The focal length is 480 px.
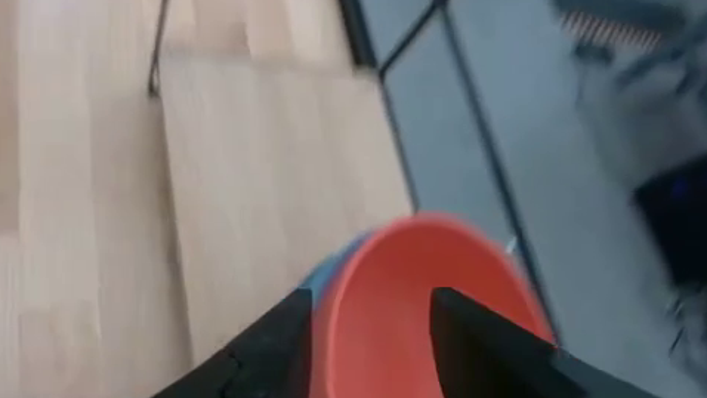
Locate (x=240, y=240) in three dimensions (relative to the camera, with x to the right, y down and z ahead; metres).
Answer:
(-0.080, 0.029, 0.330)

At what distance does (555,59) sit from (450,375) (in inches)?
97.91

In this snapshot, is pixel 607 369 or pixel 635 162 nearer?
pixel 607 369

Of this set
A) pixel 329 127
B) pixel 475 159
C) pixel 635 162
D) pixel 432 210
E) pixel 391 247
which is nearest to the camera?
pixel 391 247

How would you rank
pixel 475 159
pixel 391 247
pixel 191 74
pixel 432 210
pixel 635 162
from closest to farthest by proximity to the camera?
pixel 391 247 → pixel 191 74 → pixel 432 210 → pixel 475 159 → pixel 635 162

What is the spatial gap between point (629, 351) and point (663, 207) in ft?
2.255

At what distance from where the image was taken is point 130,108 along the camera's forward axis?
375 millimetres

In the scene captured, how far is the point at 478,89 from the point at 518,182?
1.346ft

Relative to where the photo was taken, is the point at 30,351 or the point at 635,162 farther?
the point at 635,162

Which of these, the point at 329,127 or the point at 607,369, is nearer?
the point at 329,127

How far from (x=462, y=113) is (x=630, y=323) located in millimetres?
1018

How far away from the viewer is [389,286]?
0.907 ft

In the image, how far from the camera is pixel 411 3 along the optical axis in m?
1.983

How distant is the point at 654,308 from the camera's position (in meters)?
1.935

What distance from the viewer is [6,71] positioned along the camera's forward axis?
13.38 inches

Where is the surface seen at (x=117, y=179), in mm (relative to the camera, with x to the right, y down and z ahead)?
(-177, -14, 348)

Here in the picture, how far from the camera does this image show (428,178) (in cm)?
165.5

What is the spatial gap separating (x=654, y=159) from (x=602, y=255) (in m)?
0.763

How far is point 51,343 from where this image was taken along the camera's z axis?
0.287 m

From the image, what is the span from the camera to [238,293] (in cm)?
31.3

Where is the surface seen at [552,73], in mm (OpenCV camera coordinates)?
(897, -567, 2252)

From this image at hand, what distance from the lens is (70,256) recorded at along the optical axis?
0.313 meters

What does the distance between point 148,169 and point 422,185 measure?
1.326m
